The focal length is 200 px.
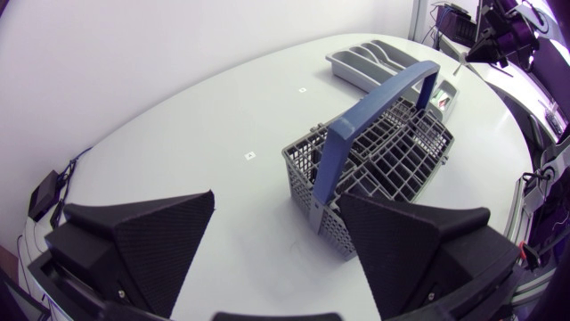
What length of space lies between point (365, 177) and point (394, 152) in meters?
0.059

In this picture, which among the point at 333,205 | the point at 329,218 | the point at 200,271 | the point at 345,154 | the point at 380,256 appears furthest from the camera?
the point at 200,271

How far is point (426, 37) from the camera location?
39.59 inches

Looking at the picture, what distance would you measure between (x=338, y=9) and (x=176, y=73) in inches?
27.54

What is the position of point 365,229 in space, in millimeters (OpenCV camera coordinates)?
(38, 36, 75)

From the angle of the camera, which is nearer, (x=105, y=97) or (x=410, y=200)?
(x=410, y=200)

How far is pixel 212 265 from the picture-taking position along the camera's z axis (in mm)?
258

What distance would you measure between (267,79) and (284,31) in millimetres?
255

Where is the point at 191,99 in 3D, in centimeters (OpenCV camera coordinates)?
(-25.2, -13.6, 54.7)

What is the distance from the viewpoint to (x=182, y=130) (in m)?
0.461

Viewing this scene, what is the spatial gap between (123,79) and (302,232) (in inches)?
24.40

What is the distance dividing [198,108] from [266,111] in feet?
0.644

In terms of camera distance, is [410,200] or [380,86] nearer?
[380,86]

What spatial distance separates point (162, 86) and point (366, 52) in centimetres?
65.2

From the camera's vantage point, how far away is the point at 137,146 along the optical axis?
0.448 m

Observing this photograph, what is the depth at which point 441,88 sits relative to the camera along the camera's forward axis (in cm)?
46.0

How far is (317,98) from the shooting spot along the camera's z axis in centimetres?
47.9

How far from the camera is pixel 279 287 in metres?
0.231

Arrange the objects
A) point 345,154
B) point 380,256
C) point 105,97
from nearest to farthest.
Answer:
point 380,256 < point 345,154 < point 105,97

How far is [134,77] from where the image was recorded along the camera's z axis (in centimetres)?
47.3

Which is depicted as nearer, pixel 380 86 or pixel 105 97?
pixel 380 86

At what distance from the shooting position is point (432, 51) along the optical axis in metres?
0.665

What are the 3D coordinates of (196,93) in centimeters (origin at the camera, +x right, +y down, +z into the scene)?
(-24.3, -15.8, 56.3)
